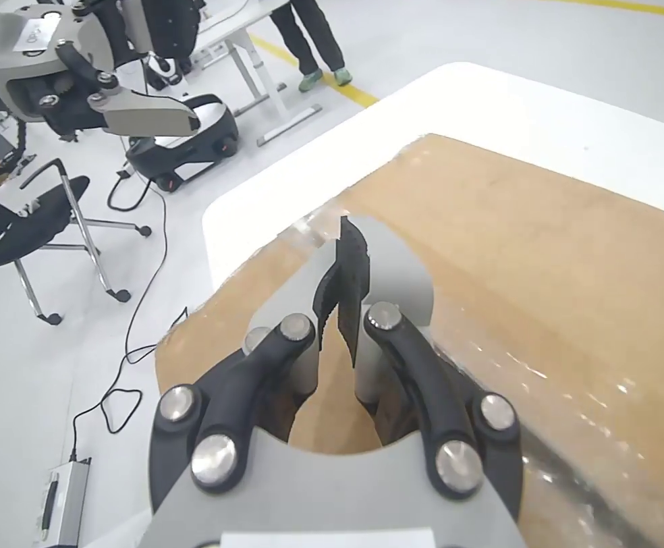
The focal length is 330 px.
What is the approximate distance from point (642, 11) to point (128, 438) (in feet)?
10.04

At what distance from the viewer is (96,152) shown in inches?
117.42

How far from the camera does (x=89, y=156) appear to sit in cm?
297.9

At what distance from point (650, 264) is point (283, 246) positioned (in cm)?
18.0

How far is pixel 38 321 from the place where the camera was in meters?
1.74

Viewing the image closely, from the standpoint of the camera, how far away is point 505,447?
6.5 centimetres

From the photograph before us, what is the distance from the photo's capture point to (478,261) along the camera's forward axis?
0.15 meters

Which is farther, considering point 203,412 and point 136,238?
point 136,238

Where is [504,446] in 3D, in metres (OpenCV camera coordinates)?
(0.034, 0.035, 0.065)

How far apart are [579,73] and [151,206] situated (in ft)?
7.98

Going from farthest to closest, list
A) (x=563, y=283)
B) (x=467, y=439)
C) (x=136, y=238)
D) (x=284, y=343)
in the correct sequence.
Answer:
(x=136, y=238) > (x=563, y=283) > (x=284, y=343) > (x=467, y=439)

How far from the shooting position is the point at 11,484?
3.943ft

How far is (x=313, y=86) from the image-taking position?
2.27 m

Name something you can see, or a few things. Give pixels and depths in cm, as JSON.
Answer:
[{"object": "office chair", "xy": [5, 216], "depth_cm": 130.8}, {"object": "box", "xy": [565, 248], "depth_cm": 13.6}]

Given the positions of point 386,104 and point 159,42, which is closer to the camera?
point 159,42

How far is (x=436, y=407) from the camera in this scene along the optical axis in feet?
0.22

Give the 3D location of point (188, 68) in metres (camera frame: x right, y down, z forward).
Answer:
(-1.755, -2.452, 3.668)

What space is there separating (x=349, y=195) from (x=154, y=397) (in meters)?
1.26
